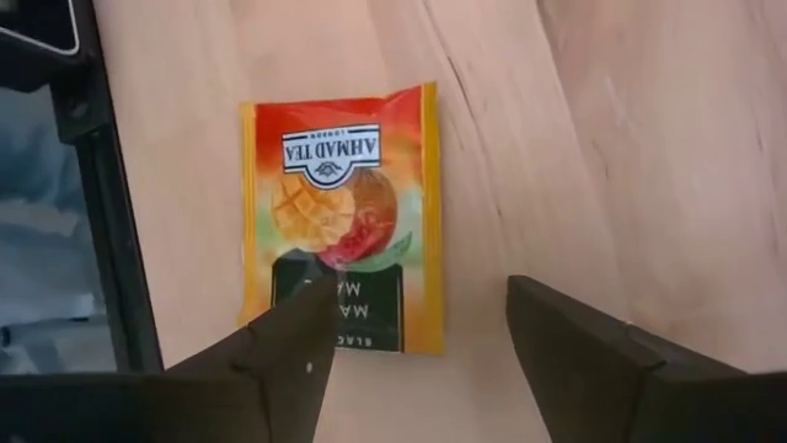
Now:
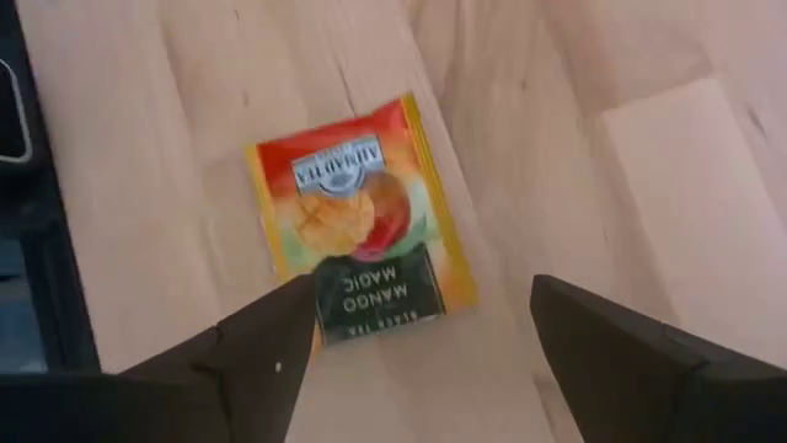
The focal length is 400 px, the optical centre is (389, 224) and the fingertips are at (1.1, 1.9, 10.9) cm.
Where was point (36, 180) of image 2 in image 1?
[83, 76]
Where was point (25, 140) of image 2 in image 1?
[74, 32]
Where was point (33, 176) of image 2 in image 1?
[79, 71]
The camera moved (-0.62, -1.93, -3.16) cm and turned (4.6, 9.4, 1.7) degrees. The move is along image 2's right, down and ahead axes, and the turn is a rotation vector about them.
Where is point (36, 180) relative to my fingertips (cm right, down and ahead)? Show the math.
In image 1: (83, 76)
Lens distortion: small
With the camera's turn undone = (83, 76) rotated by (-4.6, -9.4, -1.7) degrees = (-31, 103)
Shift in y = 103 − 180 = -77 px
Pixels from centre = 103 − 224 = -121 px
Depth = (focal length × move down − pixels from centre × move ahead) ÷ shift = (400 × (-1.93) − (-121) × (-3.16)) ÷ (-77) = (-772 − 382.36) ÷ (-77) = -1154.36 ÷ (-77) = 15.0 cm
Right of the camera ≈ -13.4 cm
Down from the camera ≈ -1.7 cm
Offset = (right, down, depth) − fingertips = (-13.4, -1.7, 15.0) − (1.1, 1.9, 10.9) = (-14.5, -3.6, 4.1) cm
If I closed now, would that point be between the fingertips? no
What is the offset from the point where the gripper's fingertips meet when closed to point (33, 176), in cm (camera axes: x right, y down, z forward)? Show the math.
In image 1: (79, 71)
Lens distortion: small
With the camera's turn undone = (79, 71) rotated by (-4.6, -9.4, -1.7) degrees = (-36, 97)
Shift in y = 97 − 176 = -79 px
Pixels from centre = 97 − 224 = -127 px
Depth = (focal length × move down − pixels from centre × move ahead) ÷ shift = (400 × (-1.93) − (-127) × (-3.16)) ÷ (-79) = (-772 − 401.32) ÷ (-79) = -1173.32 ÷ (-79) = 14.9 cm
Right of the camera = (x − centre x) × depth ÷ focal length = (33 − 389) × 14.9 ÷ 400 = -13.3 cm
Down from the camera = (y − centre y) × depth ÷ focal length = (176 − 224) × 14.9 ÷ 400 = -1.8 cm
Offset = (right, down, depth) − fingertips = (-13.3, -1.8, 14.9) − (1.1, 1.9, 10.9) = (-14.4, -3.7, 4.0) cm
If I closed now, would that point be between the fingertips? no
